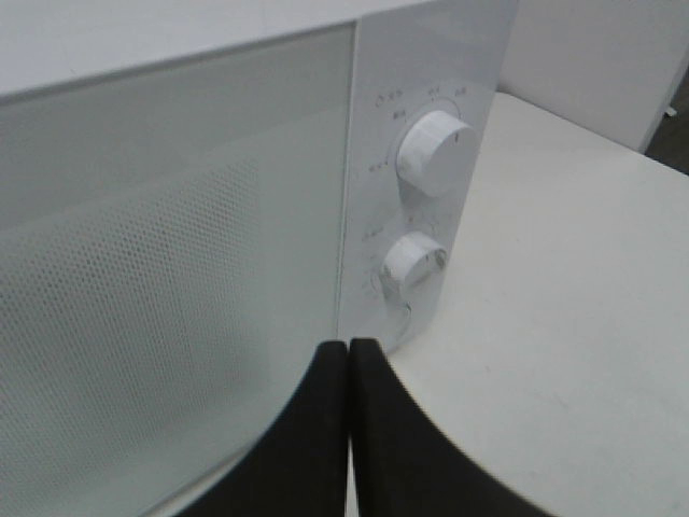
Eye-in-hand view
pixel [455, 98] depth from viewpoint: 11.0 inches
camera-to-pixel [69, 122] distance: 6.2 inches
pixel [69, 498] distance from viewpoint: 9.6 inches
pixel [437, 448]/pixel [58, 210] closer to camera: pixel [437, 448]
